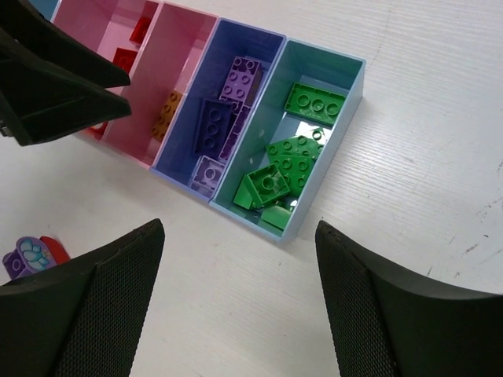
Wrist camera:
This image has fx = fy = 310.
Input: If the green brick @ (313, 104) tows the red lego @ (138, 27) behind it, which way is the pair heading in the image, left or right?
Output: Right.
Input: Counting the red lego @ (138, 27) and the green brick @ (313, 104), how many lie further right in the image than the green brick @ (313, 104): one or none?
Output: None.
